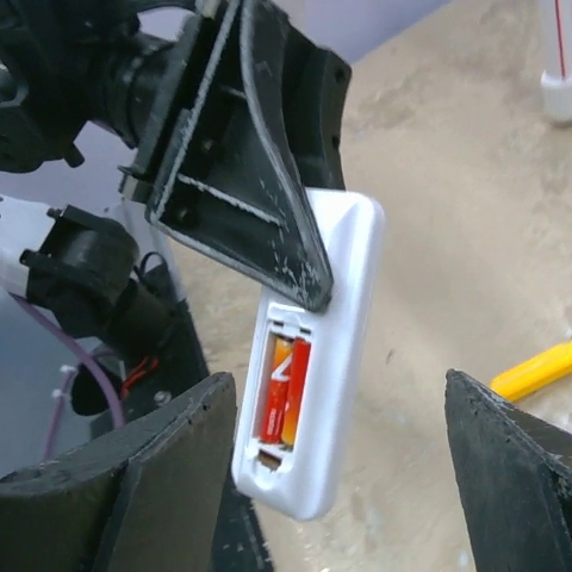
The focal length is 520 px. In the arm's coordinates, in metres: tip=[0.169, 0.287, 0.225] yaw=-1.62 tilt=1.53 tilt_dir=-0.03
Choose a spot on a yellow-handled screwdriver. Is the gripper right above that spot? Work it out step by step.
Yellow-handled screwdriver: pixel (560, 361)
Where the gripper would land: (494, 558)
Error right in the picture ≈ 0.065 m
Error up in the picture ≈ 0.104 m
Picture right, in the arm's axes = (cos(yaw), sin(yaw)) = (cos(-1.62), sin(-1.62)) = (-0.049, -0.999)
Picture up, in the arm's axes = (-sin(yaw), cos(yaw)) = (0.999, -0.049)
Move = error right × picture right + error up × picture up = 0.065 × (-0.049, -0.999) + 0.104 × (0.999, -0.049) = (0.101, -0.070) m
Goal = tip + move = (0.169, 0.287) + (0.101, -0.070) = (0.270, 0.217) m
Length of the move = √(0.101² + (-0.070)²) = 0.123 m
Lined up (within 0.02 m)? 0.123 ≥ 0.02, so no
